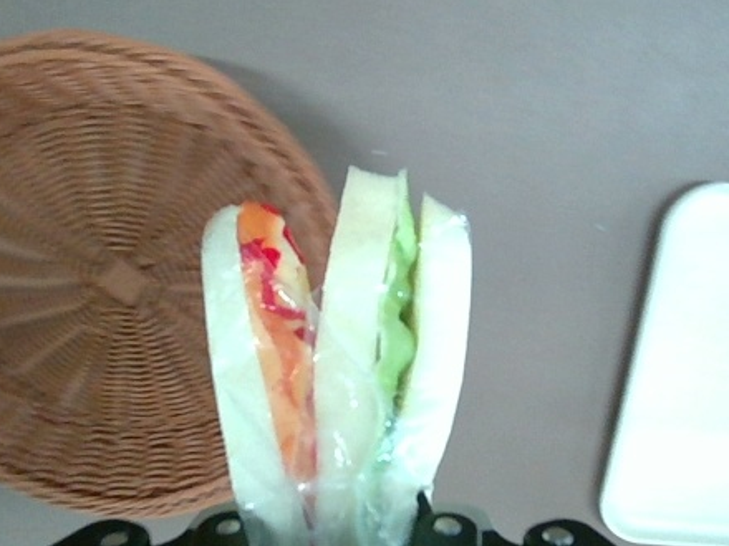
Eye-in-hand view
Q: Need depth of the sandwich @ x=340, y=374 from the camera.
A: ~4.9 in
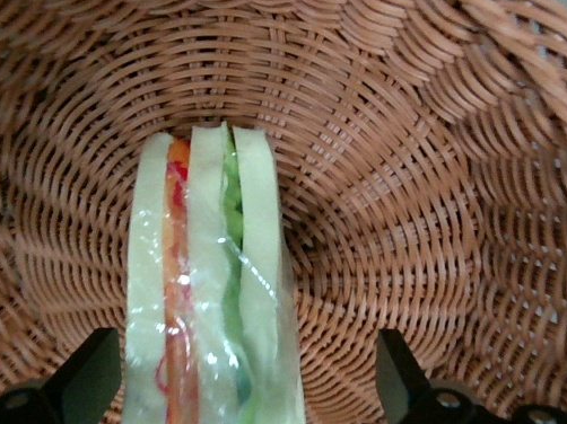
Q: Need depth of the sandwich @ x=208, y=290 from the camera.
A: ~5.3 in
